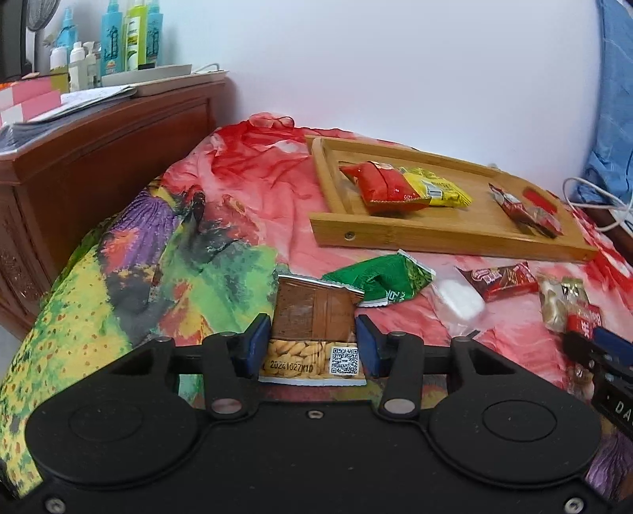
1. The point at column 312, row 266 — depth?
About 21.2 cm
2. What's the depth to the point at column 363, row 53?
About 51.8 cm
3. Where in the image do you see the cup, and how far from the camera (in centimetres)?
No cup in view
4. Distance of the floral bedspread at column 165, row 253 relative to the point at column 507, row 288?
About 26.0 cm
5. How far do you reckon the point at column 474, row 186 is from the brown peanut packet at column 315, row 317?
About 36.0 cm
